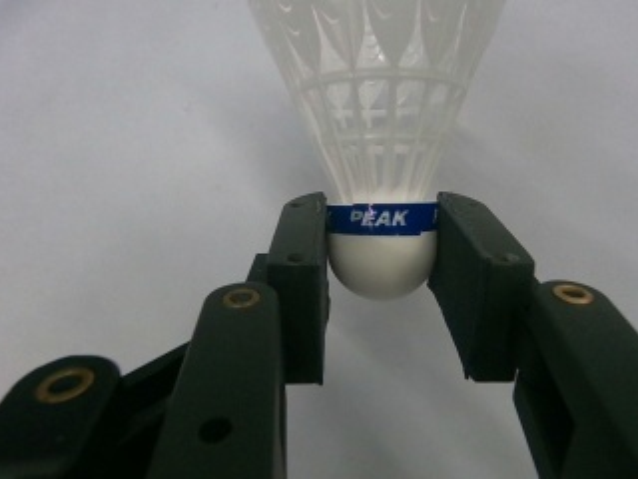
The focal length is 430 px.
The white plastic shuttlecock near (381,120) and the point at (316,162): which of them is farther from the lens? point at (316,162)
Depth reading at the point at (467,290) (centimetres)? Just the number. 8.2
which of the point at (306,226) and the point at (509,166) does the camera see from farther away point at (509,166)
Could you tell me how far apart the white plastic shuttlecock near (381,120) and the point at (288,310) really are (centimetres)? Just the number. 4.6
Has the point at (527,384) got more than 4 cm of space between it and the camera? Yep
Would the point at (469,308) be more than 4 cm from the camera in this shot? Yep
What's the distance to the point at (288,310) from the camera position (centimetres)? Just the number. 7.9
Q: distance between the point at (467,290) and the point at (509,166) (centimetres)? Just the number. 7.6
